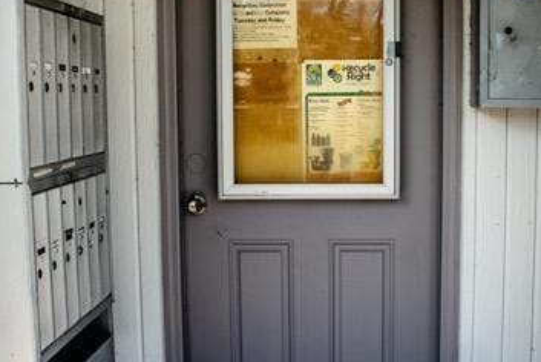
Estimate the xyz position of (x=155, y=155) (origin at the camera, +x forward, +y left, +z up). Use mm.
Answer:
(3220, 452, 99)

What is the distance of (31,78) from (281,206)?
1.25 metres

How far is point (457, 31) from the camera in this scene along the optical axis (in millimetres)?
3086

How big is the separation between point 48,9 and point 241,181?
42.6 inches

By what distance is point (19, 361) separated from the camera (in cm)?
235

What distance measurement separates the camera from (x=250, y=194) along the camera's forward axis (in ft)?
10.6

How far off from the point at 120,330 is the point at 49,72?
123 cm

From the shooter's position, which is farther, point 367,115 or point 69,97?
point 367,115

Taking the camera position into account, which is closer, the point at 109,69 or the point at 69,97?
the point at 69,97

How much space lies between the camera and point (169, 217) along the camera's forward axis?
324 cm

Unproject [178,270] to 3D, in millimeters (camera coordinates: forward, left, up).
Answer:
(3274, 368, -359)

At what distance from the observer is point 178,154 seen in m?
3.26

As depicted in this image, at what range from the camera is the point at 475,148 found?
123 inches

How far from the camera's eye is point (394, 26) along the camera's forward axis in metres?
3.13

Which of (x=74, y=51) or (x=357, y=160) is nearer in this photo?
(x=74, y=51)

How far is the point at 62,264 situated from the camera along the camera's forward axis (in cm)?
260

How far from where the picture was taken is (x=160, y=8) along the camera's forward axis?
3175 millimetres

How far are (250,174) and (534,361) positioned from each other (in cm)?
135

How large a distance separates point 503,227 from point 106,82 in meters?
1.65

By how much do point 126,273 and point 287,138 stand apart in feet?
2.75

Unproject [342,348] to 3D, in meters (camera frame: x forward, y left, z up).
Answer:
(3.32, -0.29, -0.69)
